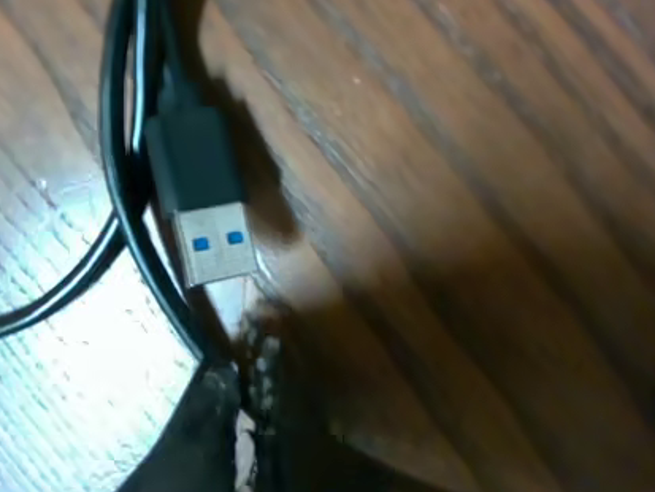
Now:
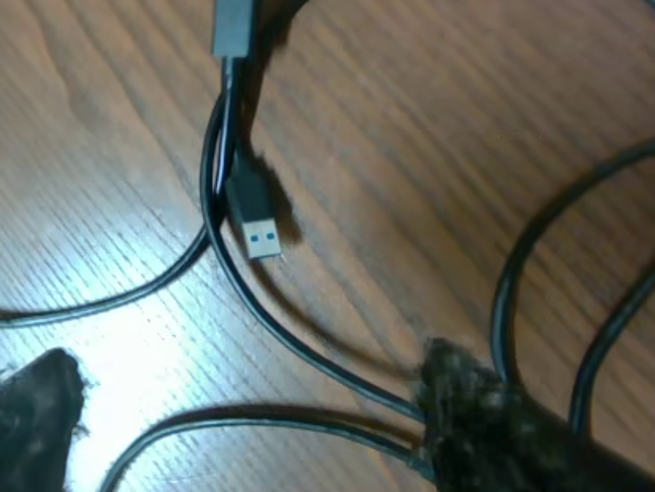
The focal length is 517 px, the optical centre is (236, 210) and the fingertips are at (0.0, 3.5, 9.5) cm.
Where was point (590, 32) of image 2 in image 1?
out of view
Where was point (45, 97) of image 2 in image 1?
out of view
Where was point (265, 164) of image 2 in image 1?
[228, 89]
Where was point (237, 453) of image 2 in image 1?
out of view
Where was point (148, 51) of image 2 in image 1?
out of view
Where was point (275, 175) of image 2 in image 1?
[247, 112]
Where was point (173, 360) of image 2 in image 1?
[82, 434]
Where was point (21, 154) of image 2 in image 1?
out of view
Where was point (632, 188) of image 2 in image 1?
out of view
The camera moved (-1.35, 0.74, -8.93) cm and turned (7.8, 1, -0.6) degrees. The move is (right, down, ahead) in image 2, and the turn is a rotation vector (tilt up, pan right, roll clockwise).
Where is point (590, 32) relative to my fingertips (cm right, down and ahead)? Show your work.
Same point in image 1: out of view, so can't triangulate
Estimated depth ≈ 16.1 cm
Right of the camera ≈ 11.2 cm
Down from the camera ≈ -5.6 cm
Offset = (right, down, depth) - fingertips = (11.2, -5.6, 16.1) - (0.0, 3.5, 9.5) = (11.2, -9.1, 6.6) cm
Is that point where the fingertips would close? no
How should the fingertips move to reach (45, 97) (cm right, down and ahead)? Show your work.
Same point in image 1: out of view, so can't triangulate
Estimated depth ≈ 20.9 cm
Right of the camera = (x - centre x) * depth / focal length = (45 - 236) * 20.9 / 517 = -7.7 cm
Down from the camera = (y - centre y) * depth / focal length = (97 - 210) * 20.9 / 517 = -4.6 cm
Offset = (right, down, depth) - fingertips = (-7.7, -4.6, 20.9) - (0.0, 3.5, 9.5) = (-7.7, -8.1, 11.4) cm
Is that point where the fingertips would close? no
